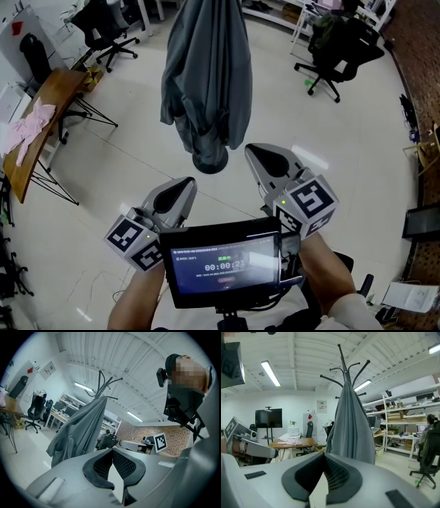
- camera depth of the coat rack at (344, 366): 0.43 meters
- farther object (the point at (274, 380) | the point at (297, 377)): the point at (297, 377)
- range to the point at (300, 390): 2.79 meters
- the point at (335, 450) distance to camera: 0.34 meters
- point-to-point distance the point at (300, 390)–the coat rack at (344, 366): 2.98 meters
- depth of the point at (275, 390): 2.32 meters
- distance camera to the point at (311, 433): 2.04 meters
